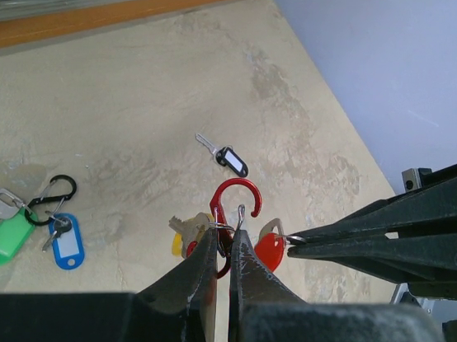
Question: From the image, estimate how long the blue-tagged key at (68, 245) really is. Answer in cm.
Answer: 4.8 centimetres.

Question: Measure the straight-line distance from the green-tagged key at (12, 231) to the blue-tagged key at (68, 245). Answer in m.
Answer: 0.041 metres.

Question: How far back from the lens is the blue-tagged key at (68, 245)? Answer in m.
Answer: 0.271 metres.

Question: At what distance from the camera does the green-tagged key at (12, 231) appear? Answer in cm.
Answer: 25.0 centimetres.

